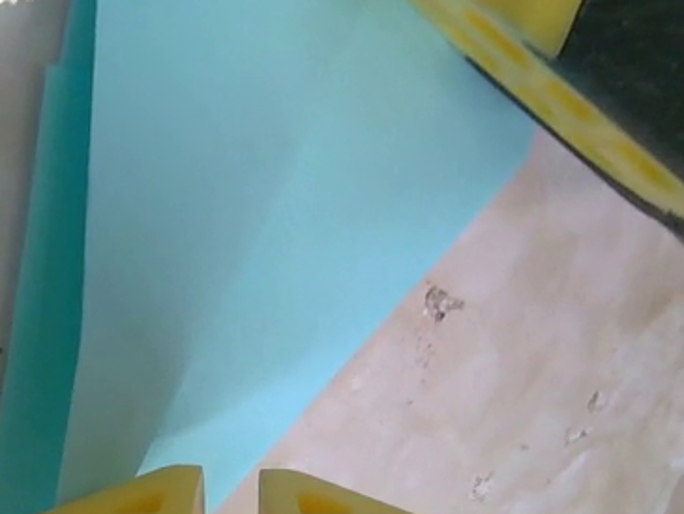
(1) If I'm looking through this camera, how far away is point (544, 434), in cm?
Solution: 18.6 cm
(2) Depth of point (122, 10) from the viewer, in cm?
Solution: 8.1 cm
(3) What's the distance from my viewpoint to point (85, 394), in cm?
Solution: 9.2 cm
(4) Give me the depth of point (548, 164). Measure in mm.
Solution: 152 mm
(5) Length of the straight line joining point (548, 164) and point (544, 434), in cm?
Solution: 7.0 cm
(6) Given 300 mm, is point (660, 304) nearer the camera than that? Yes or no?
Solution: yes
